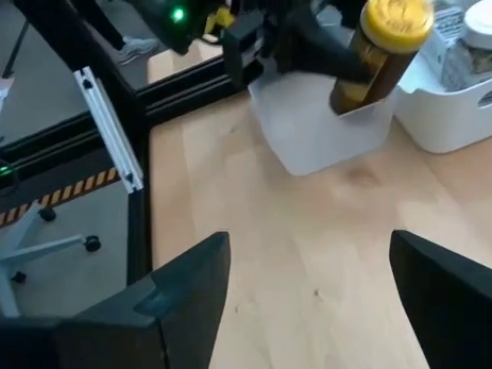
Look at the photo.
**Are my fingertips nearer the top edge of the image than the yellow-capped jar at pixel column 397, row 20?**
no

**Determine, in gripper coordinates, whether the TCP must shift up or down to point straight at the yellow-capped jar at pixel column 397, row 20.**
up

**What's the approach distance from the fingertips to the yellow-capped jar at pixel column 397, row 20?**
12.2 cm

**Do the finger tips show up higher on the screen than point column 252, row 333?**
yes

